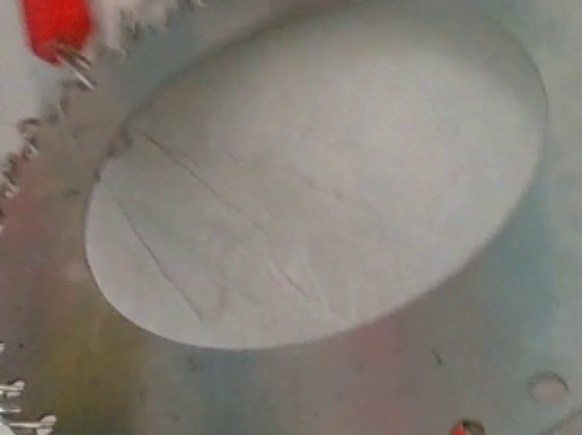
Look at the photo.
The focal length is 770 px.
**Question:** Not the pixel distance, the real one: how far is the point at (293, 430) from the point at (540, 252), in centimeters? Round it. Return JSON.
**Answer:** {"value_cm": 6}

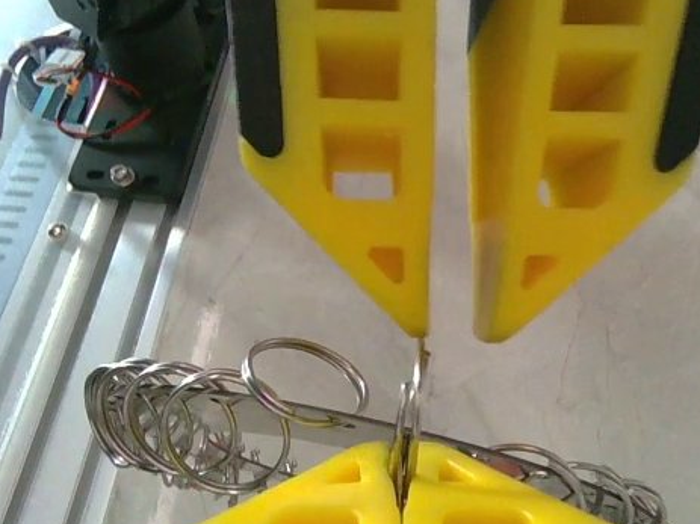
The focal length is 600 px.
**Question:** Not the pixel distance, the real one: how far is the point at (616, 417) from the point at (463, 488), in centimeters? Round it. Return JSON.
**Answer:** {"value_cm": 26}

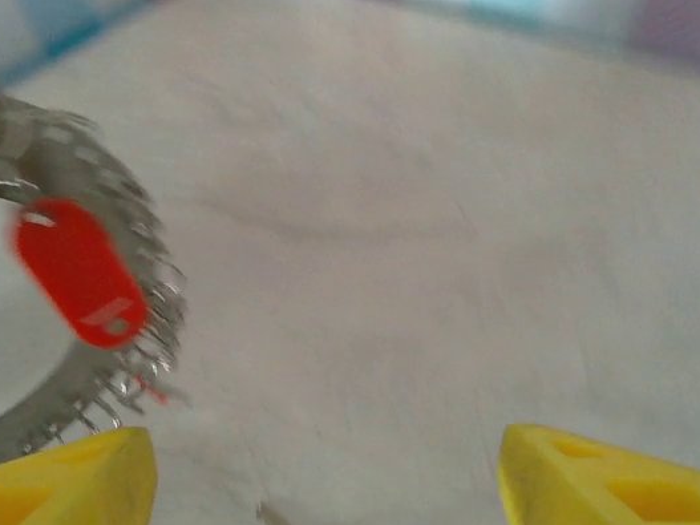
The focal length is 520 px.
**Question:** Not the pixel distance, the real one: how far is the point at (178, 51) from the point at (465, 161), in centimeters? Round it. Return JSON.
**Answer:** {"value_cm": 37}

